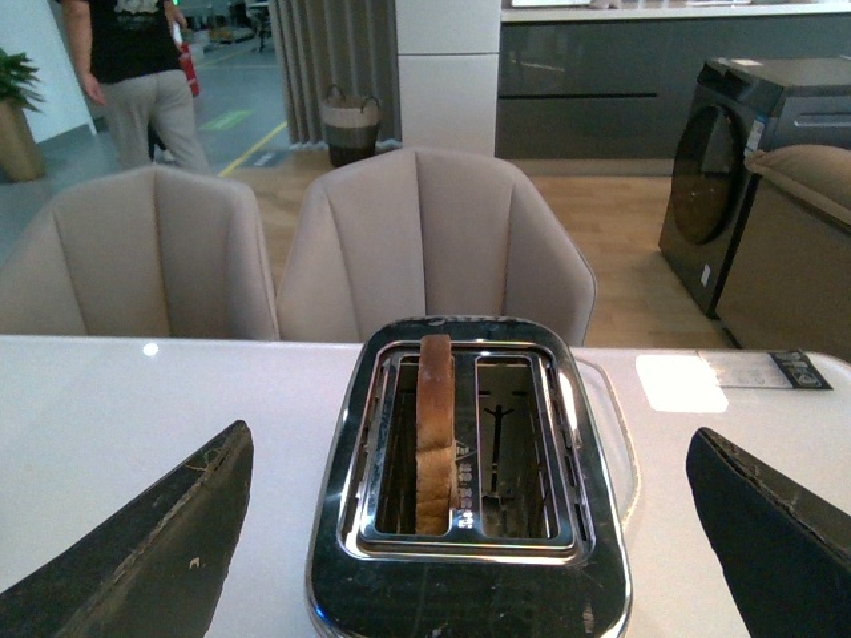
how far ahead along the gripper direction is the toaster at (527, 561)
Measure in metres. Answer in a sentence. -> The along-axis distance from the fingertips to the toaster at (527, 561) works out to 0.076 metres.
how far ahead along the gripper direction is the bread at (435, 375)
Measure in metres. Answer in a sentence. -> The along-axis distance from the fingertips to the bread at (435, 375) works out to 0.169 metres.
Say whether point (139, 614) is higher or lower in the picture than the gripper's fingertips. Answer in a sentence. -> Point (139, 614) is lower in the picture.
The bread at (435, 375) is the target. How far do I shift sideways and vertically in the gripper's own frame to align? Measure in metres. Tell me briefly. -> Shift 0.003 metres to the left and 0.105 metres down.
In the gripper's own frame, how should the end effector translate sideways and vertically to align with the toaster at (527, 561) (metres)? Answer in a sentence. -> Move the gripper 0.037 metres to the right and 0.140 metres down.
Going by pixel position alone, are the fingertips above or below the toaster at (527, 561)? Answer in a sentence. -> The fingertips appear above the toaster at (527, 561) in the picture.
